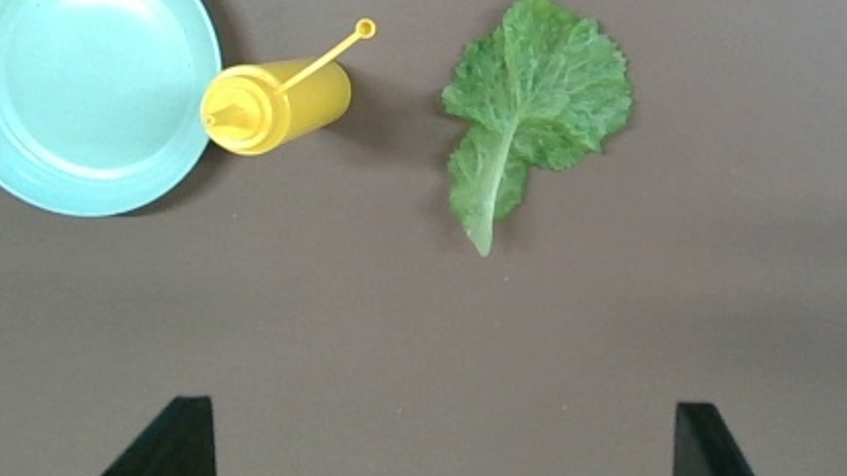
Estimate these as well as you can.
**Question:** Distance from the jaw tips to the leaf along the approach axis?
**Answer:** Approximately 37 cm

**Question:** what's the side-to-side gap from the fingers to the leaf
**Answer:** 4 cm right

